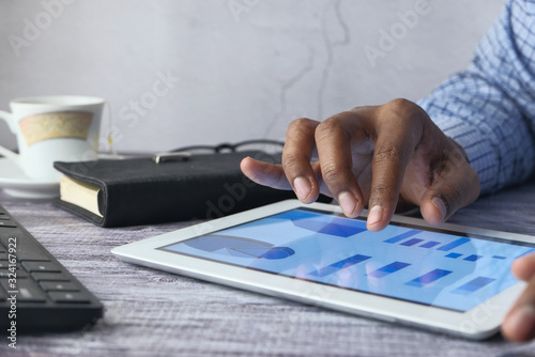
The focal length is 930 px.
farthest of the keyboard key @ (69, 297) and the black leather notebook: the black leather notebook
the keyboard key @ (69, 297) real-world length: 21 mm
